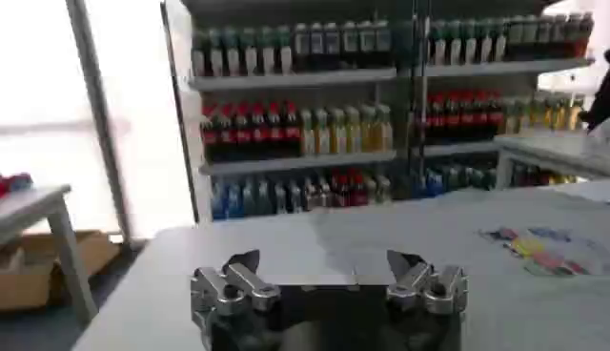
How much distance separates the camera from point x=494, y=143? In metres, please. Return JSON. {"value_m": 1.43}
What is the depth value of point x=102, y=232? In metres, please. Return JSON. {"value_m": 1.87}
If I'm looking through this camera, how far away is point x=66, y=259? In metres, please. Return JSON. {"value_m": 0.99}
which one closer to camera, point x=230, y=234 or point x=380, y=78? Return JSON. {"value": "point x=230, y=234"}
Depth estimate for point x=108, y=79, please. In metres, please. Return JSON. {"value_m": 1.79}
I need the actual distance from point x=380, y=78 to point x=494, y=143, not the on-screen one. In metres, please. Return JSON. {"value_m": 0.61}
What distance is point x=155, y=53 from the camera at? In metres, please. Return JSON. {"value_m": 1.78}
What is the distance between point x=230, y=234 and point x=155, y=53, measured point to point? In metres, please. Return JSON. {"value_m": 1.62}
